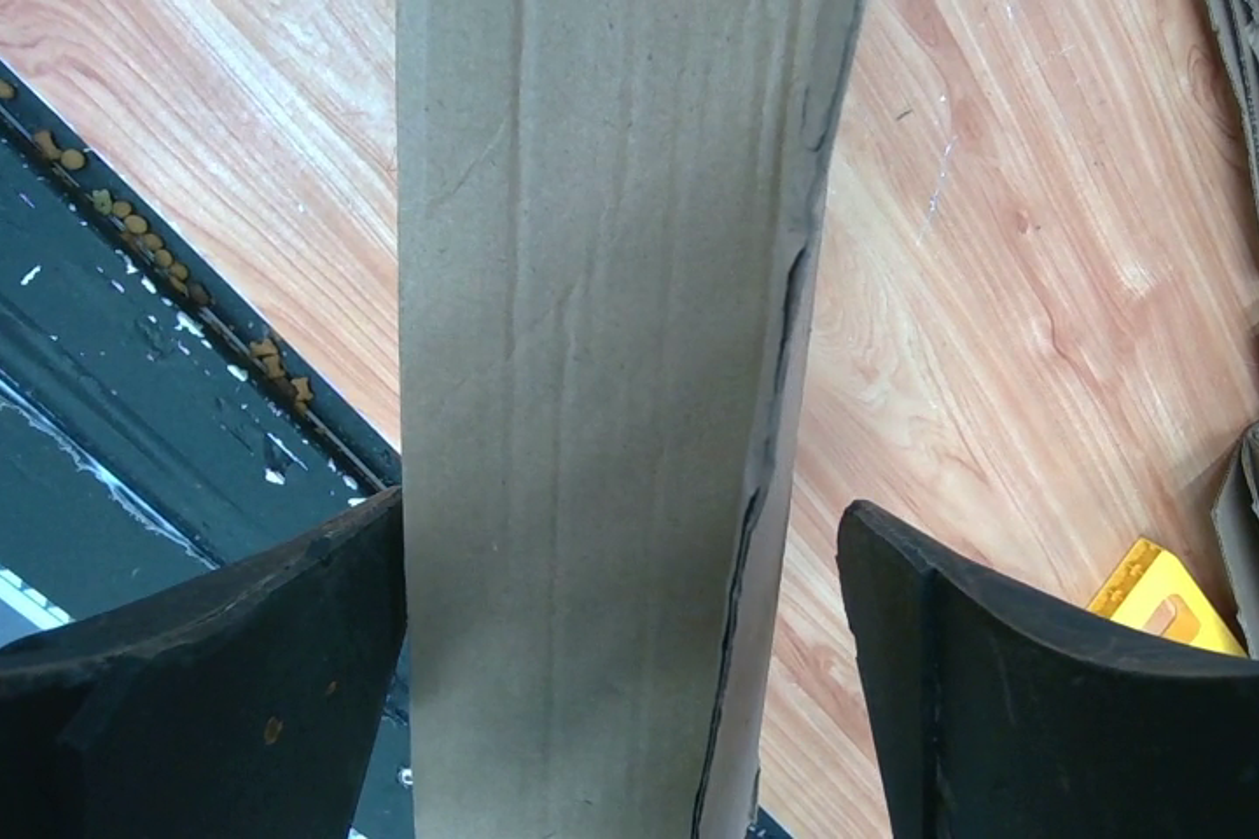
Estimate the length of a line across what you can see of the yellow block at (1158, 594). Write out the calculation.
True span: about 6.7 cm
Endpoints: (1114, 572), (1228, 629)
Span in pixels = sqrt((1228 - 1114)^2 + (629 - 572)^2) = 127 px
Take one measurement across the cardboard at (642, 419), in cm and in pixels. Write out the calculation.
True span: about 6.4 cm
Endpoints: (403, 419), (796, 419)
Span in pixels = 796 - 403 = 393 px
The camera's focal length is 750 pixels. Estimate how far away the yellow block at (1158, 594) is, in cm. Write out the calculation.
Distance = focal length * true span / span in pixels = 750 * 6.7 / 127 = 39.6 cm
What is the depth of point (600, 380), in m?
0.120
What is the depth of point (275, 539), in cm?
29.8
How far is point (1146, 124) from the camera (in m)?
0.314
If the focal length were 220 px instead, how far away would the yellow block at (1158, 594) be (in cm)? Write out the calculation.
Distance = focal length * true span / span in pixels = 220 * 6.7 / 127 = 11.6 cm
